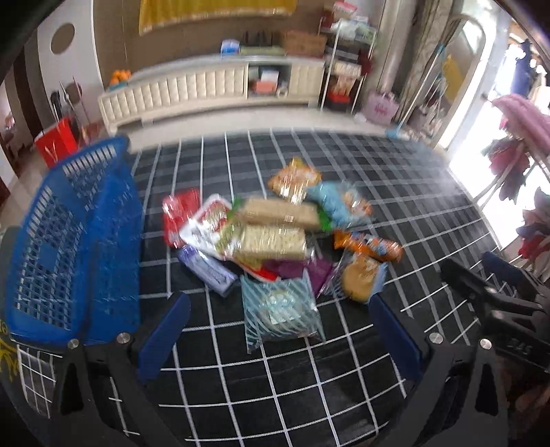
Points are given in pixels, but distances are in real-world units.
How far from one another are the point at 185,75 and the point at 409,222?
5.023 feet

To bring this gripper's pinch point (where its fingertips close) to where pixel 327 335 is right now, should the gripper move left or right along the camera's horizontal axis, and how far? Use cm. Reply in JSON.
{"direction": "right", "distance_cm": 5.7}

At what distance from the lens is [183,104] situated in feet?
3.98

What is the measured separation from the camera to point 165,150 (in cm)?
38.6

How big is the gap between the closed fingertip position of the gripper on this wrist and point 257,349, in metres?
0.12

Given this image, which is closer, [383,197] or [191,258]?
[191,258]

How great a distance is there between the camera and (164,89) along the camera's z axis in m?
1.06

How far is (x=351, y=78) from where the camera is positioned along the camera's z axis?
128.1 centimetres

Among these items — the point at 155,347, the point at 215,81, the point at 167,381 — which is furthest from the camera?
the point at 215,81

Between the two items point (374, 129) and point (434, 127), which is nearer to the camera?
point (374, 129)

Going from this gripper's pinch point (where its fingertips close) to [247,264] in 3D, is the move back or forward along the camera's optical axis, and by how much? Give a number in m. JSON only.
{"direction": "forward", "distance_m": 0.126}

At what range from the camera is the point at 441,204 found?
379 mm

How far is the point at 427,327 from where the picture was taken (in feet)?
0.75

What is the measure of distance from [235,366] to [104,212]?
207 mm

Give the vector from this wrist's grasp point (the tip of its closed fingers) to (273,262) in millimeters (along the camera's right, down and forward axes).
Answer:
(-7, 4, 128)

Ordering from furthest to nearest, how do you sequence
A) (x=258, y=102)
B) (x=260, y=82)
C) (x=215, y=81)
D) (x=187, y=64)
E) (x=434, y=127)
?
(x=434, y=127), (x=258, y=102), (x=260, y=82), (x=215, y=81), (x=187, y=64)

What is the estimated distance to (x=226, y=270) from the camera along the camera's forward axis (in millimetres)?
242

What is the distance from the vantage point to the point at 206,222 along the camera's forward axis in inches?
11.00

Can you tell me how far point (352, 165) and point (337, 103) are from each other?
143.0cm

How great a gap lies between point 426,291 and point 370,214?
0.16 m

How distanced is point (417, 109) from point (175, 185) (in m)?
2.27

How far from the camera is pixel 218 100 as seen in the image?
1284 millimetres

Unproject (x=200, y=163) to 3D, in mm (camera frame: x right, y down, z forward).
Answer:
(-149, -128, 366)

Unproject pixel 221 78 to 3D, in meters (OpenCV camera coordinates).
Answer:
(-0.399, -1.066, 1.150)

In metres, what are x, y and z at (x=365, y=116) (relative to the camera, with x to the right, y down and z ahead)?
(0.739, -0.987, 1.504)

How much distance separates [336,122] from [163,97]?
1.30 meters
